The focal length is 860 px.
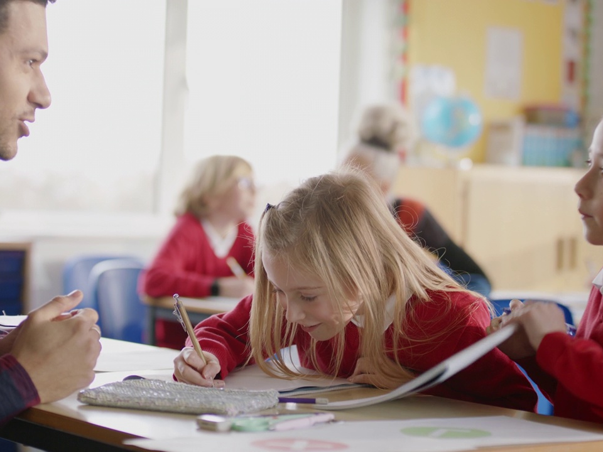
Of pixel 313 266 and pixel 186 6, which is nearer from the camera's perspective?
pixel 313 266

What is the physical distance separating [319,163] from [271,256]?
3884 mm

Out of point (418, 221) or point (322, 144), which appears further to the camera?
point (322, 144)

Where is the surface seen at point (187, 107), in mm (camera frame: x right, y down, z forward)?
(-657, -686, 4918)

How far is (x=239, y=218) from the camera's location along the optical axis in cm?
375

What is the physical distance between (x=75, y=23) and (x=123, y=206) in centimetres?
103

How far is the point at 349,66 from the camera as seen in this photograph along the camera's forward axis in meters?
5.43

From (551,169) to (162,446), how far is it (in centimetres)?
473

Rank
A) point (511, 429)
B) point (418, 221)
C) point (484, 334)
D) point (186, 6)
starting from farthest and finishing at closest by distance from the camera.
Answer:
point (186, 6)
point (418, 221)
point (484, 334)
point (511, 429)

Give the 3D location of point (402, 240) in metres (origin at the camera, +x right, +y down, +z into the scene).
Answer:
(0.18, 0.03, 1.50)

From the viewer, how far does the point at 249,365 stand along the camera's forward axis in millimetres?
1638

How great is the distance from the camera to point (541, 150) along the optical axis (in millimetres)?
5623

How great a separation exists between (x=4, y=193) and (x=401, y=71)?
2.47 metres

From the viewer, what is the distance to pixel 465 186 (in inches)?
195

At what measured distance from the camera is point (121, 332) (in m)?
3.39

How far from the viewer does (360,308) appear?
4.79ft

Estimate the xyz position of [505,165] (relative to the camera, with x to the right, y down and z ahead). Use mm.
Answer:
(1301, -387, 5479)

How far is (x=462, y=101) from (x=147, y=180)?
1.96m

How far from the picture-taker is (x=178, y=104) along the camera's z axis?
4.87 meters

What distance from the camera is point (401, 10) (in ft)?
17.3

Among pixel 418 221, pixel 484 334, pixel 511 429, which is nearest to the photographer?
pixel 511 429

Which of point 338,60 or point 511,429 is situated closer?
point 511,429

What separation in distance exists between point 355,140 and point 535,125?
2.05 meters
